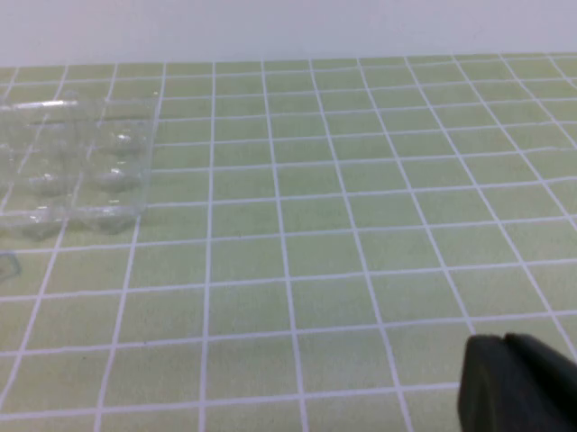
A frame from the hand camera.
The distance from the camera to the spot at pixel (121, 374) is 27.1 cm.
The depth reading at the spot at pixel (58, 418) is 25.4 cm.
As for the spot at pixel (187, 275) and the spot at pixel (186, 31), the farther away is the spot at pixel (186, 31).
